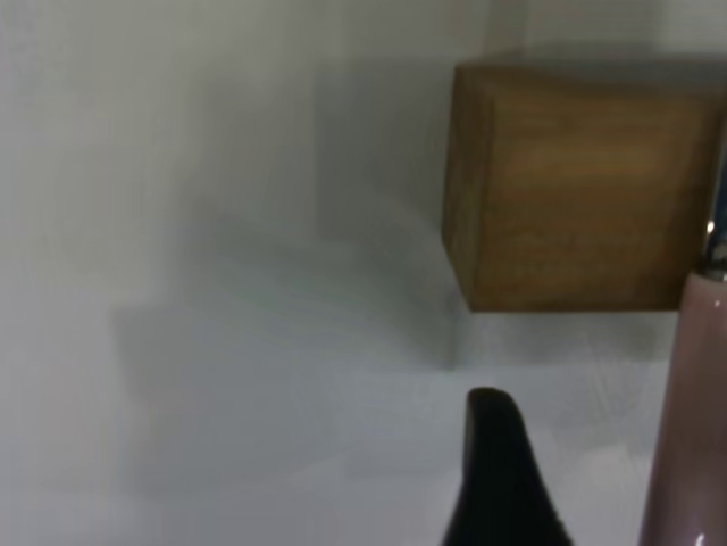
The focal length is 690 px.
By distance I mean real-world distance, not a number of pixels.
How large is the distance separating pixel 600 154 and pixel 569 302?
2.5 centimetres

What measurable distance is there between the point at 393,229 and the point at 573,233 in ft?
0.14

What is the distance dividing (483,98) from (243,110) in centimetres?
4.8

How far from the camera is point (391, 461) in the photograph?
0.554 feet

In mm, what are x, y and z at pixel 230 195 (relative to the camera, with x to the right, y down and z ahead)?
(-28, -17, 141)

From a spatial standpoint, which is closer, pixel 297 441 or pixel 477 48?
pixel 477 48

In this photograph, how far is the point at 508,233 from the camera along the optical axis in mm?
113

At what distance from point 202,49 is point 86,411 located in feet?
0.28

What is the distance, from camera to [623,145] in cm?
10.8

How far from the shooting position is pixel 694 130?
4.27 inches

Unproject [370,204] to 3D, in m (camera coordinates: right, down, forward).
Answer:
(0.000, -0.016, 0.144)

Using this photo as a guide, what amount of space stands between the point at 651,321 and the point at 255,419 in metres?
0.09

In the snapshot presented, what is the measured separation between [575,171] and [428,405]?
0.07 meters

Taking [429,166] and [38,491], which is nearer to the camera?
[429,166]

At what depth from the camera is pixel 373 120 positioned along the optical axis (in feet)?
0.45

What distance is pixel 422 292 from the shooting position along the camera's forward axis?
0.15 metres

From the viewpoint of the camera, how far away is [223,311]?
0.493 ft

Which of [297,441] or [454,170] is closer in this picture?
[454,170]

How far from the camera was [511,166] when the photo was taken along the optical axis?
0.357 ft

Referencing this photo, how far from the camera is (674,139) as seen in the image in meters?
0.11

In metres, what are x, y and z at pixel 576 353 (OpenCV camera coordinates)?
(0.047, 0.017, 0.161)
